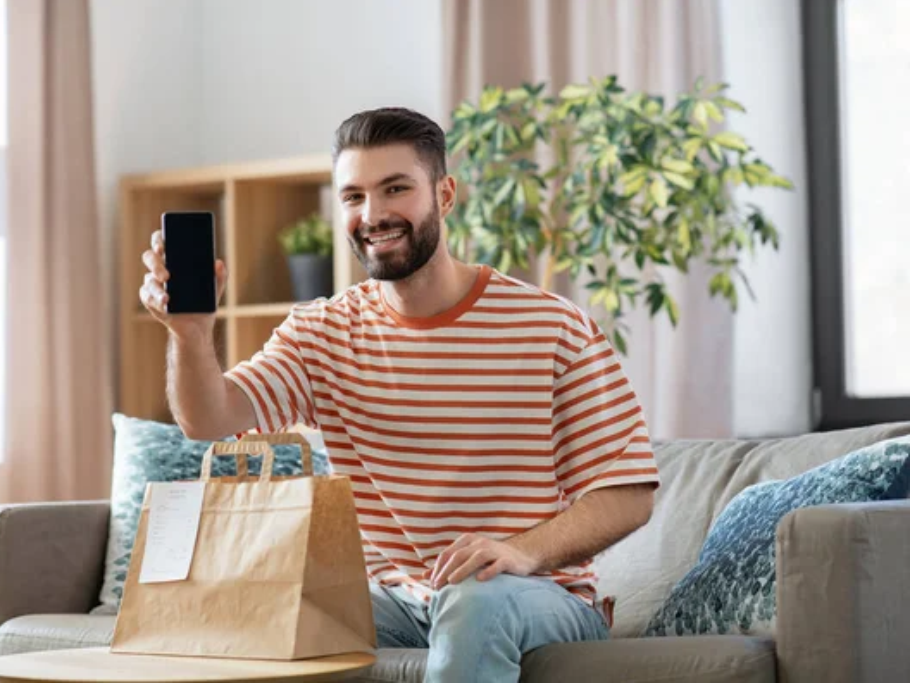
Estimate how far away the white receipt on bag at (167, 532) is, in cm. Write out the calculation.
Endpoints: (175, 481), (167, 582)
Actual size ≈ 14.9 cm
Size in the image = √((175 − 167)² + (582 − 481)²) = 101 px
Focal length ≈ 2430 px
Distance from the camera = focal length × actual size ÷ size in the image = 2430 × 14.9 ÷ 101 = 358.5 cm
